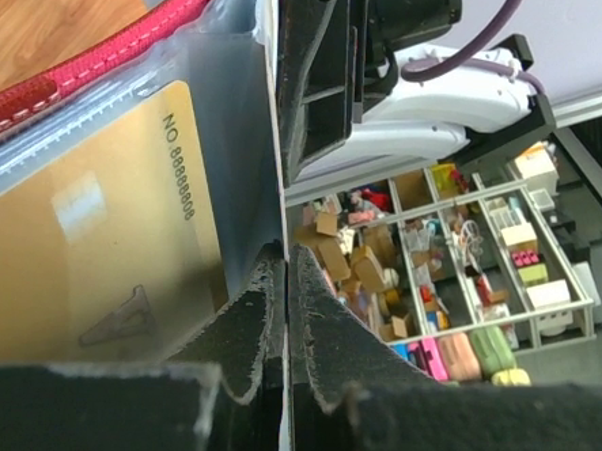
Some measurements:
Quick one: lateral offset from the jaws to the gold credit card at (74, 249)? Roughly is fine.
It comes to 37 mm left.
